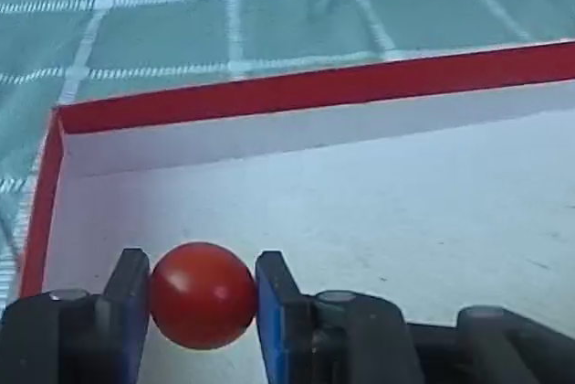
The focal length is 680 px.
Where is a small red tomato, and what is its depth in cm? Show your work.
Location: (202, 286)
Endpoints: (202, 242), (202, 349)
Apparent span = 349 - 242 = 107 px
Real span: about 2.2 cm
Depth = focal length * real span / apparent span = 680 * 2.2 / 107 = 14.0 cm
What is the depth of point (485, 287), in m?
0.211
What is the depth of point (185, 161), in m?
0.291
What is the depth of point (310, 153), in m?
0.291
